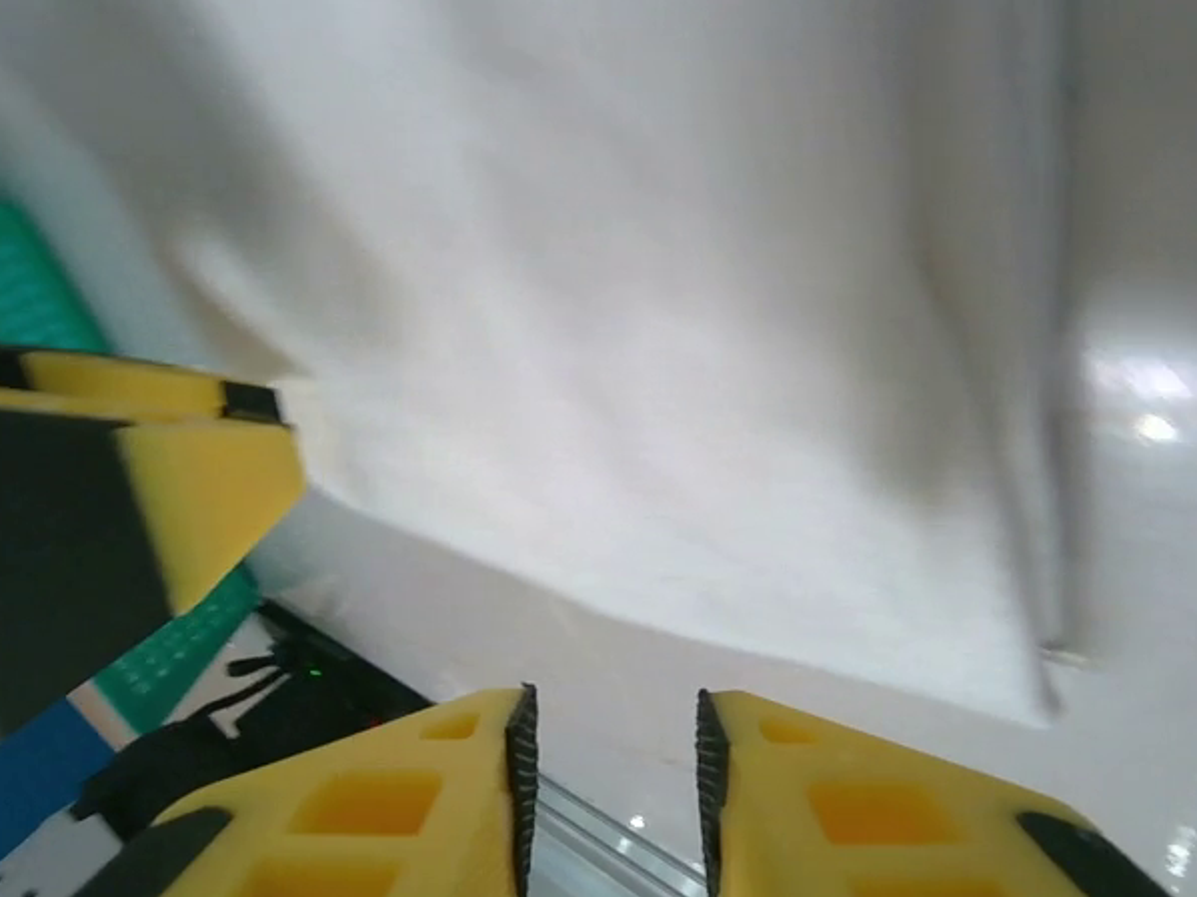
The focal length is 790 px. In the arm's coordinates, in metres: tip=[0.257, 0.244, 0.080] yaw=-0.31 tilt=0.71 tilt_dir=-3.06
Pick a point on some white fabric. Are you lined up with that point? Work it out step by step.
White fabric: pixel (653, 365)
Where the gripper would land if lowered vertically: (869, 434)
Offset right in the image ≈ -0.046 m
Offset up in the image ≈ -0.005 m (measured in the arm's xy plane; from this camera angle, the point appears above the landing spot)
Image right, in the arm's axes = (cos(yaw), sin(yaw)) = (cos(-0.31), sin(-0.31)) = (0.952, -0.305)
Image up, in the arm's axes = (-sin(yaw), cos(yaw)) = (0.305, 0.952)
Move = offset right × image right + offset up × image up = -0.046 × (0.952, -0.305) + (-0.005) × (0.305, 0.952) = (-0.045, 0.009) m
New position = tip + move = (0.257, 0.244) + (-0.045, 0.009) = (0.212, 0.253) m
Length of the move = √((-0.045)² + 0.009²) = 0.046 m
Lined up (within 0.02 m)? 0.046 ≥ 0.02, so no
